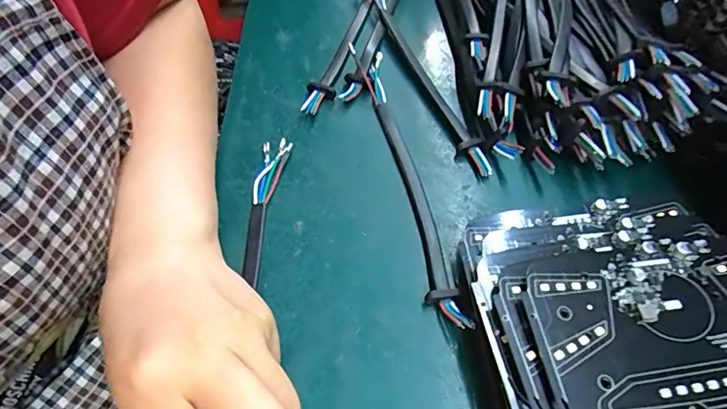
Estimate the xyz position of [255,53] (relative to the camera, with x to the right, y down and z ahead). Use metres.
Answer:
(-0.079, -0.111, 0.355)

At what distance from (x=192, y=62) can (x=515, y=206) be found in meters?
0.225

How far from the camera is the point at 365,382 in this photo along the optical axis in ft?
0.728

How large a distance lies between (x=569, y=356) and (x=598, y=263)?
5.2 cm

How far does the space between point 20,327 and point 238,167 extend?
0.465 feet

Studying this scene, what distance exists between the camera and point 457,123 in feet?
1.031

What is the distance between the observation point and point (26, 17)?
17.9 centimetres

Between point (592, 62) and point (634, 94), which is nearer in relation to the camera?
point (634, 94)

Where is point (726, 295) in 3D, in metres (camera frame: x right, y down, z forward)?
(0.170, 0.042, 0.201)

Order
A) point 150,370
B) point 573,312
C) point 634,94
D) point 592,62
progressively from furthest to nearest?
point 592,62, point 634,94, point 573,312, point 150,370

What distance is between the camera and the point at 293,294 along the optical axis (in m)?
0.248

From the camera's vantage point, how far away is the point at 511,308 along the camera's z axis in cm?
20.2

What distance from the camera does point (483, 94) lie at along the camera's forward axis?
302 mm

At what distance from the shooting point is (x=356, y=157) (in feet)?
0.991

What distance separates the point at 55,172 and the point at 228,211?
0.320 feet

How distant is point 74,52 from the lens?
198mm

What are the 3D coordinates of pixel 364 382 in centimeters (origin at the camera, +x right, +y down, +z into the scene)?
(0.1, 8.8, 22.2)

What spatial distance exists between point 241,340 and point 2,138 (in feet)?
0.355

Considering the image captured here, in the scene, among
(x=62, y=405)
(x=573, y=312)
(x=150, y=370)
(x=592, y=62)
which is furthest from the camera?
(x=592, y=62)

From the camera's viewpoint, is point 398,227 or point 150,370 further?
point 398,227

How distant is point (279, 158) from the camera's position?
294mm

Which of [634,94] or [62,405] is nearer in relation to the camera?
[62,405]

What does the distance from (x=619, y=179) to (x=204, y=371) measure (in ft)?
0.875
